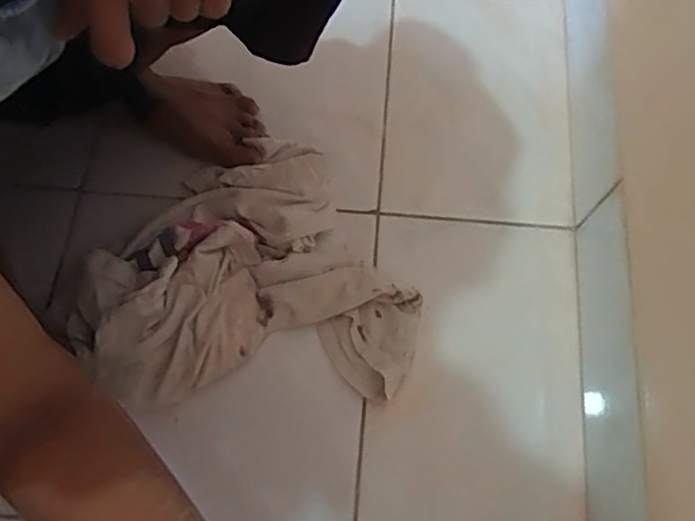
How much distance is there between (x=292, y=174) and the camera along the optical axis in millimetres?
572

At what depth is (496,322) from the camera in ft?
1.834

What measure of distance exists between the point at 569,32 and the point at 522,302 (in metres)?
0.320

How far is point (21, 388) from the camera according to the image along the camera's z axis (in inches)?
12.61

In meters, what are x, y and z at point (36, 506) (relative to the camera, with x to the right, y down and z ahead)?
(-0.167, 0.132, 0.316)

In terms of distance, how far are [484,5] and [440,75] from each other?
0.114 m

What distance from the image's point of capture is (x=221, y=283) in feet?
1.745

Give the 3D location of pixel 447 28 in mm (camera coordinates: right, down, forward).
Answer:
(115, -267, 679)

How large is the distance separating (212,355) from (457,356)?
0.728 feet

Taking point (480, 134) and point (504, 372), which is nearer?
point (504, 372)

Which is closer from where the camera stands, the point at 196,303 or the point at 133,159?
the point at 196,303

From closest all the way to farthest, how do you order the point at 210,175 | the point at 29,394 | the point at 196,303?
1. the point at 29,394
2. the point at 196,303
3. the point at 210,175

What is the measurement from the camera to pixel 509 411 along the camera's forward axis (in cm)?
52.7

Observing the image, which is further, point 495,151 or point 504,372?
point 495,151

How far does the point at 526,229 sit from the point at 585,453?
213mm

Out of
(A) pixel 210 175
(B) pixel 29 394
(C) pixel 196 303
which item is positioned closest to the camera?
(B) pixel 29 394

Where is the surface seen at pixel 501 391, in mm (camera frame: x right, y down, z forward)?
(140, 119, 536)

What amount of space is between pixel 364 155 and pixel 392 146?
3.2cm

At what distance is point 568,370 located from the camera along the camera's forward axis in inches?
21.11

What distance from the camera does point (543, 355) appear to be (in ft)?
1.787

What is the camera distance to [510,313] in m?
0.561

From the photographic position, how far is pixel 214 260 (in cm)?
53.7

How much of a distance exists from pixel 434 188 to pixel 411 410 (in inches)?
8.83
